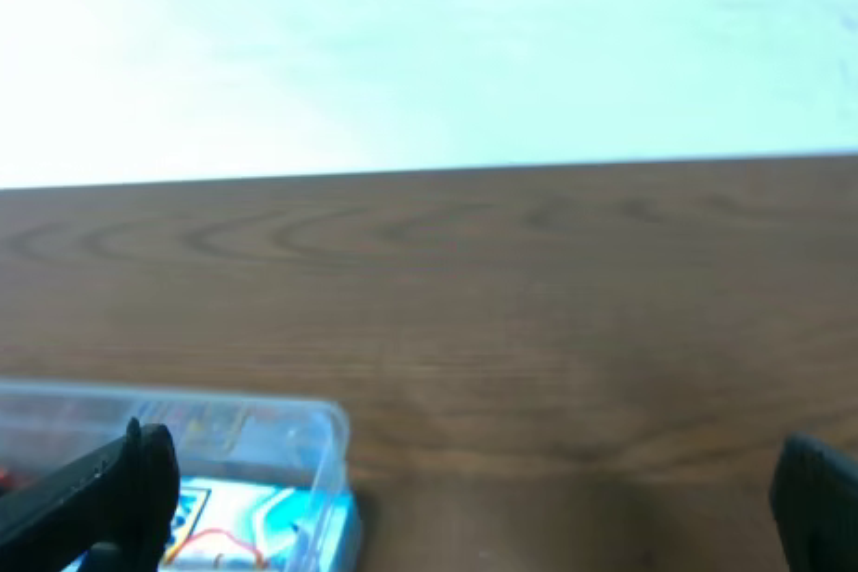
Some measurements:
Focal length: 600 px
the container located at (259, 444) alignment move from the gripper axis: left 0.12 meters, down 0.16 meters
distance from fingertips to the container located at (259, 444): 0.27 meters
